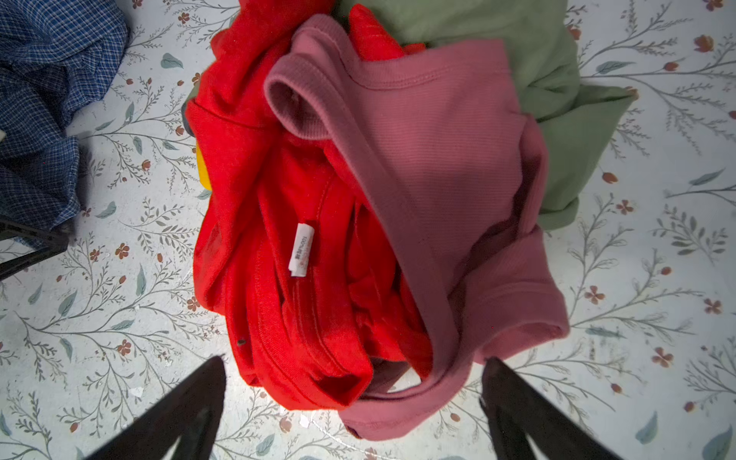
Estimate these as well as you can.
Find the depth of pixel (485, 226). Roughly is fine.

about 0.15 m

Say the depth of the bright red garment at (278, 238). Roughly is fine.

about 0.15 m

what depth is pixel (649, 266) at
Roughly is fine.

about 0.21 m

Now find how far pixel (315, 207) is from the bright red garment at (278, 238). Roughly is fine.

about 0.03 m

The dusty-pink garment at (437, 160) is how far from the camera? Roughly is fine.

about 0.14 m

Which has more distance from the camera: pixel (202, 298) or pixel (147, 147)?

pixel (147, 147)

